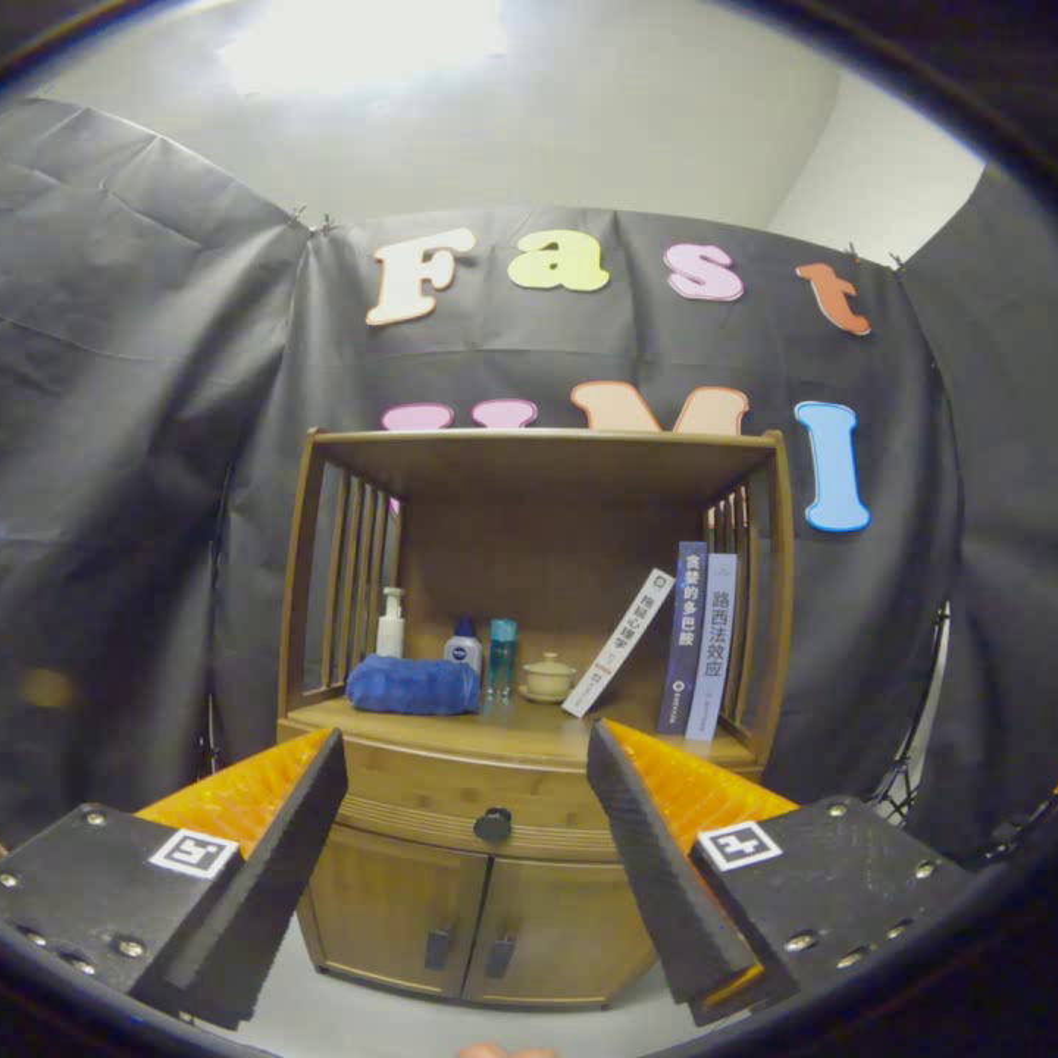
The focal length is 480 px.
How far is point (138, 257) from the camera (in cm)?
58.3
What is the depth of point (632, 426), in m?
0.85
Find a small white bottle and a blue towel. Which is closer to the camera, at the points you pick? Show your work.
Small white bottle: at (391, 629), depth ≈ 74.5 cm
Blue towel: at (431, 688), depth ≈ 58.4 cm
Depths: 58.4 < 74.5
Answer: blue towel
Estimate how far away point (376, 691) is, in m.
0.57
